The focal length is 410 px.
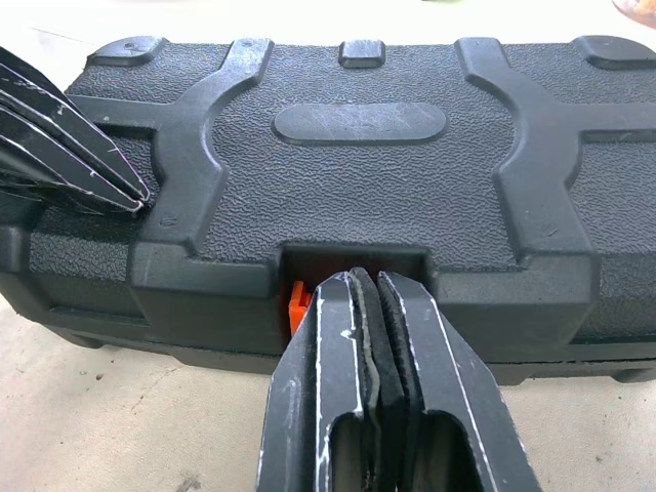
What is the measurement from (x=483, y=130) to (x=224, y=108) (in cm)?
7.7

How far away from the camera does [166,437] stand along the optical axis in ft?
0.391

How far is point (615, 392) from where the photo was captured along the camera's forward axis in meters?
0.124

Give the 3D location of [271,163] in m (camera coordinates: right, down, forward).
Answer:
(-0.014, -0.022, 0.109)

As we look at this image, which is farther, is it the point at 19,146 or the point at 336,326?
the point at 19,146

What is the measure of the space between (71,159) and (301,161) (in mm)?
58

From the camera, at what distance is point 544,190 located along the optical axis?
98 millimetres

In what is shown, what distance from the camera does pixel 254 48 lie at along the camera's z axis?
144mm

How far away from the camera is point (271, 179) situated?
4.15 inches

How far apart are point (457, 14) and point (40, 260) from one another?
9.20 inches

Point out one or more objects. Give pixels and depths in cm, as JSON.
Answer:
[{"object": "orange latch", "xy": [296, 305], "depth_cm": 9.4}]

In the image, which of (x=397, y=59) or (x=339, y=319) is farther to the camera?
(x=397, y=59)

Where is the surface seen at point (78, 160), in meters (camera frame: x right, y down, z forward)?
(-0.062, -0.022, 0.102)

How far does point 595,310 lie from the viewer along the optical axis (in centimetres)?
9.1

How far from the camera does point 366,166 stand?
0.107 m

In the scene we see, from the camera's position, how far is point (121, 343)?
12.6cm

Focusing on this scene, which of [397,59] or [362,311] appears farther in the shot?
[397,59]

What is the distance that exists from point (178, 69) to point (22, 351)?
0.366 ft
